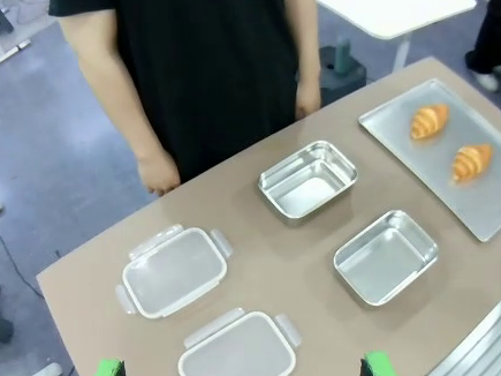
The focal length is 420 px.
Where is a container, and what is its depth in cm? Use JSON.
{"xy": [173, 268], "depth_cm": 79.2}
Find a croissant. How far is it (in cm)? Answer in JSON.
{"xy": [430, 120], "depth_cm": 87.8}
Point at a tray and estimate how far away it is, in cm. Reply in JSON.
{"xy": [486, 203], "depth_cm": 82.1}
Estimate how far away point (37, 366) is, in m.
1.65
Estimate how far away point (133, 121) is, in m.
0.75
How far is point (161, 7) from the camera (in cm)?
61.5
